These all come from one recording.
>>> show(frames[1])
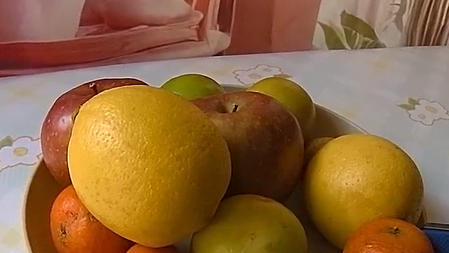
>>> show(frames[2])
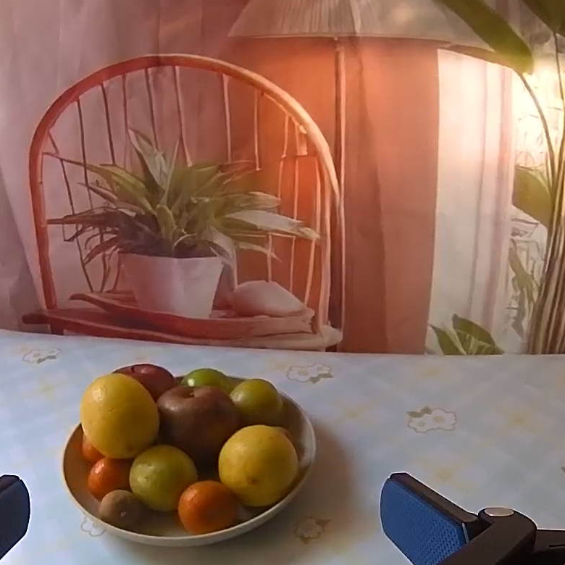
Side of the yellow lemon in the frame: left.
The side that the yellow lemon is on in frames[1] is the left.
